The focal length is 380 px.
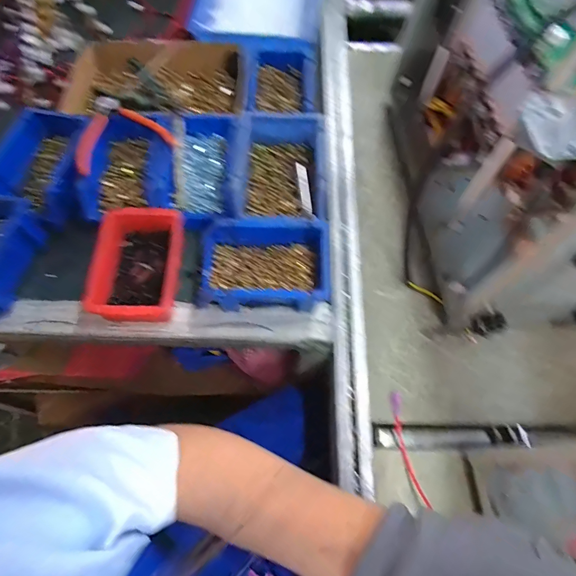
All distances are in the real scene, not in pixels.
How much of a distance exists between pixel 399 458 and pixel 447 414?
0.281ft

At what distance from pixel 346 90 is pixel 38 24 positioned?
583 mm

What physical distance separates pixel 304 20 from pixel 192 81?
0.896ft

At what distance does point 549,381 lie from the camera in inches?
20.18

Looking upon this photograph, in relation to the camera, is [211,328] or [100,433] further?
[211,328]

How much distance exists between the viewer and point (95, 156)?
50.9cm

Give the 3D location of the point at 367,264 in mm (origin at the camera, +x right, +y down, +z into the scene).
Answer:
(117, -35, 563)

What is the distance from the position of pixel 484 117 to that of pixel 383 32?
0.510m

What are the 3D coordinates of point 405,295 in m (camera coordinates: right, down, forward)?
(0.169, 0.010, 0.548)

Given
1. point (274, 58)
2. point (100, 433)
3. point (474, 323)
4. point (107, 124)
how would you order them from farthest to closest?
point (274, 58), point (107, 124), point (474, 323), point (100, 433)

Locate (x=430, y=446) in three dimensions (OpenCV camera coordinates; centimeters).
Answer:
(17.9, 20.0, 48.1)

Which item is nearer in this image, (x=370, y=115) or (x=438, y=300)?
(x=438, y=300)

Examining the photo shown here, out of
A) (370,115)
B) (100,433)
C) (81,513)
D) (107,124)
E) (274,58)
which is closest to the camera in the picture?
(81,513)

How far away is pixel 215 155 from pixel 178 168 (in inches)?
2.56

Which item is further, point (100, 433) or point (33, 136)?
point (33, 136)

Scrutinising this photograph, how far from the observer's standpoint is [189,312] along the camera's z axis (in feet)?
1.622

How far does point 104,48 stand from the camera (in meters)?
0.616

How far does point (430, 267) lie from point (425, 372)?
0.147 m

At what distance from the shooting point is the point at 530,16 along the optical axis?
0.397 meters

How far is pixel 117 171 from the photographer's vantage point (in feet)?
1.835

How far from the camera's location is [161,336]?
1.583 feet

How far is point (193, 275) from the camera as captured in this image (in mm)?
525

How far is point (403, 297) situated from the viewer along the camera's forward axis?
0.547 meters
